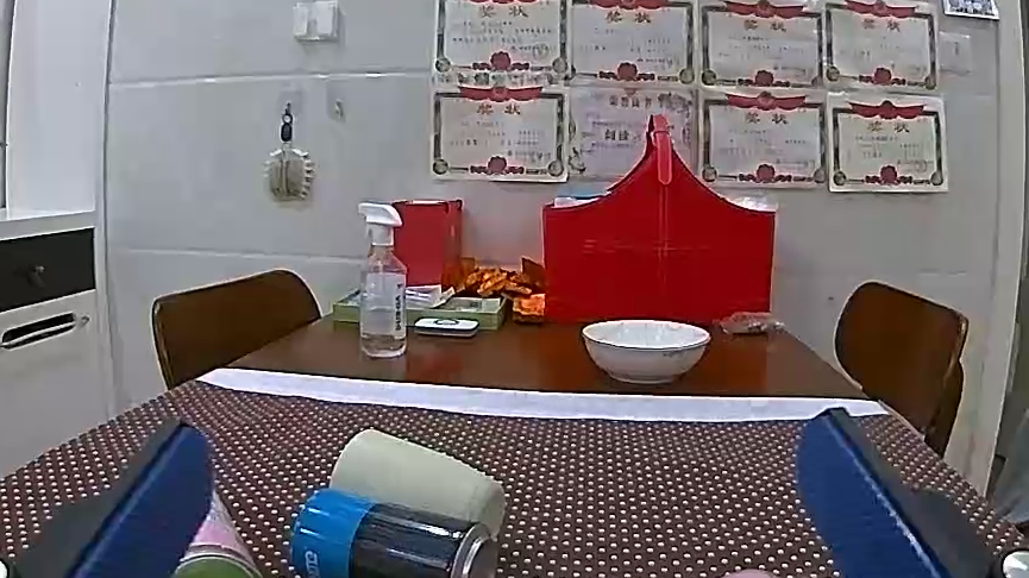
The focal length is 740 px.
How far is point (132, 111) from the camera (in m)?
1.577
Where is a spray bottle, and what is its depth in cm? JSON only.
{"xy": [383, 283], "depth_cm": 102.3}
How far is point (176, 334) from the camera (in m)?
0.945
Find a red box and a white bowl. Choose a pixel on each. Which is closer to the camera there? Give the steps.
Red box: at (659, 245), depth ≈ 124.4 cm
White bowl: at (645, 349), depth ≈ 86.8 cm
Compare the depths: 86.8 < 124.4
Closer: white bowl
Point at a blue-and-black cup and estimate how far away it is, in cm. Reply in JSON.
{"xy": [397, 554], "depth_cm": 37.9}
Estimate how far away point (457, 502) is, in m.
0.443
